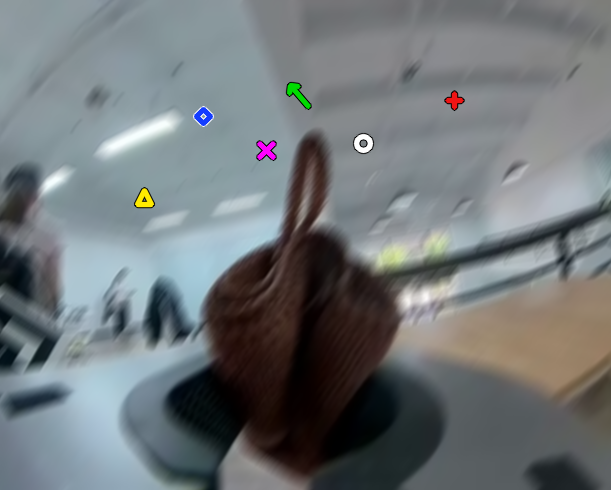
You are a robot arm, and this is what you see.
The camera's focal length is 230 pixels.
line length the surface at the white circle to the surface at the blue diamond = 11.0 feet
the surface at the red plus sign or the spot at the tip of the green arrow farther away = the surface at the red plus sign
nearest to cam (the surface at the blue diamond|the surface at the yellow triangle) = the surface at the blue diamond
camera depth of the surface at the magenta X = 15.4 feet
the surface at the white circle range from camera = 15.6 feet
